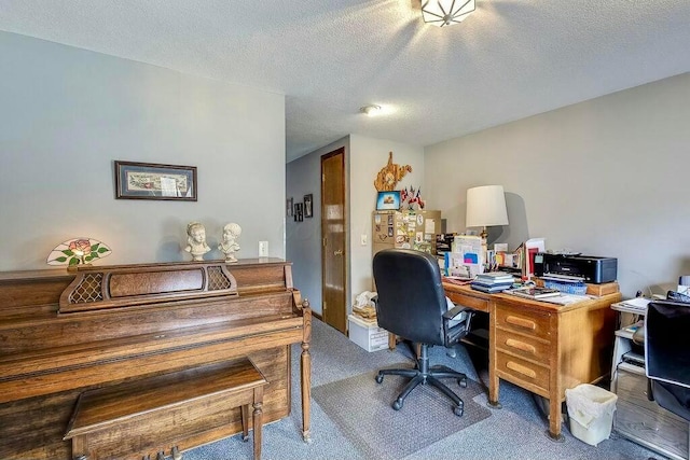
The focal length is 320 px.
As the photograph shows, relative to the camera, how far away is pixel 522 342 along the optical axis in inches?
80.3

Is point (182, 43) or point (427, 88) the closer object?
point (182, 43)

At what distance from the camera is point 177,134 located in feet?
6.59

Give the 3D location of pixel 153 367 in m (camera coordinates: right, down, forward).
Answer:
(-0.86, 0.62, 1.43)

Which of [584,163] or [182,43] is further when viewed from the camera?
[584,163]

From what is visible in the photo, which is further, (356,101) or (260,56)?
(356,101)

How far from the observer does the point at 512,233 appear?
3.01 meters

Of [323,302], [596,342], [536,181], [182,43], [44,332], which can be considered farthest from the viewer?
[323,302]

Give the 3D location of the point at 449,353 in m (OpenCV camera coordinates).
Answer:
(0.99, 1.18, 3.03)

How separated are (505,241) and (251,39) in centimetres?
271

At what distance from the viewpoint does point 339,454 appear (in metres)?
1.74

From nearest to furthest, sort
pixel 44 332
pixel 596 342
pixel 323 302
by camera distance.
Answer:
pixel 44 332 < pixel 596 342 < pixel 323 302

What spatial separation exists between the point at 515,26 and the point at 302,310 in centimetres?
181

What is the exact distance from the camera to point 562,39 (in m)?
1.64

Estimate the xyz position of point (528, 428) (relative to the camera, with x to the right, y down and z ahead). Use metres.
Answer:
(1.11, 1.20, 1.93)

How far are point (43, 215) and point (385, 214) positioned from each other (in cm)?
261

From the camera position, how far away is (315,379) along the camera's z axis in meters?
2.56

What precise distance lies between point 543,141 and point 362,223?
183 cm

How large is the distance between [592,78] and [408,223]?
70.6 inches

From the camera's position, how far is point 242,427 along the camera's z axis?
192cm

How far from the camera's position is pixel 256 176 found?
227cm

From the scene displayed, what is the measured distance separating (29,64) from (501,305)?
120 inches

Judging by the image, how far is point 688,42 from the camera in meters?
1.67
